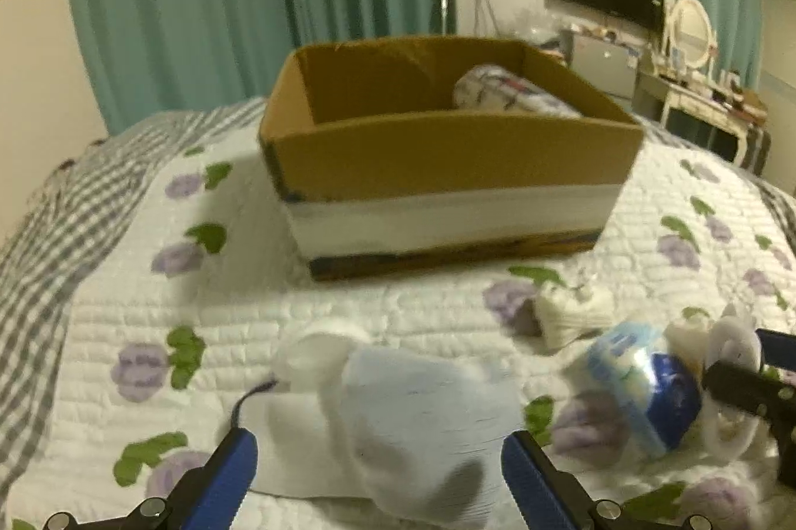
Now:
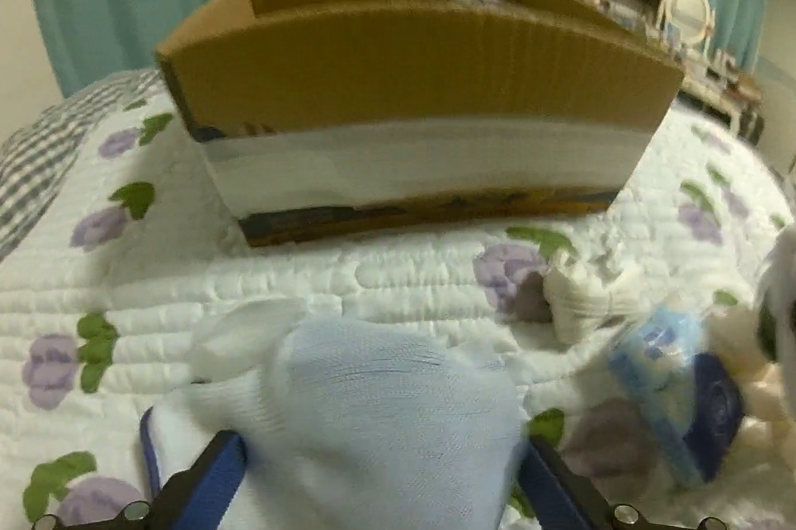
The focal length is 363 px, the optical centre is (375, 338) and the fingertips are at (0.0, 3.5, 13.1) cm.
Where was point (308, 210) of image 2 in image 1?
[361, 256]
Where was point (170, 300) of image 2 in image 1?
[252, 319]
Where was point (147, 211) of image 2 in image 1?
[222, 248]
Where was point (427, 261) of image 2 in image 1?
[449, 293]
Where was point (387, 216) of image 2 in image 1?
[420, 259]
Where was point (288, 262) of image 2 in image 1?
[346, 294]
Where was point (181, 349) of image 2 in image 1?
[260, 355]
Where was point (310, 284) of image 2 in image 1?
[364, 309]
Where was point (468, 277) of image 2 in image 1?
[479, 303]
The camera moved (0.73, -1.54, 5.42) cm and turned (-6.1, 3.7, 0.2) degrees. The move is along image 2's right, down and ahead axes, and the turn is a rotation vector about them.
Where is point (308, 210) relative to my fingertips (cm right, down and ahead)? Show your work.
Match in image 1: (361, 256)
Lens distortion: too large to triangulate
Depth by eye ≈ 14.6 cm
Right of the camera ≈ -2.8 cm
Down from the camera ≈ -5.4 cm
From the fingertips = (right, down, depth) − fingertips = (-2.8, -5.4, 14.6) − (0.0, 3.5, 13.1) = (-2.8, -8.9, 1.5) cm
Would closing now pinch that exact spot? no
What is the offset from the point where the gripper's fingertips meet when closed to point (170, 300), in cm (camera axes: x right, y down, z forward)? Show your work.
Match in image 1: (252, 319)
Lens distortion: too large to triangulate
Depth by eye ≈ 14.9 cm
Right of the camera ≈ -9.5 cm
Down from the camera ≈ -1.7 cm
From the fingertips = (right, down, depth) − fingertips = (-9.5, -1.7, 14.9) − (0.0, 3.5, 13.1) = (-9.5, -5.2, 1.8) cm
Would closing now pinch that exact spot? no
